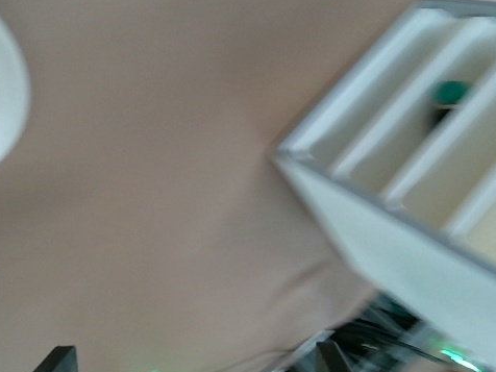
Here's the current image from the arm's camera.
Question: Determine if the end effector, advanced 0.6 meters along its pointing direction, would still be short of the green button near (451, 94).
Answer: No.

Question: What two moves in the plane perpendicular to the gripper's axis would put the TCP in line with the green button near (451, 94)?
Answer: Right: 27 centimeters, up: 16 centimeters.

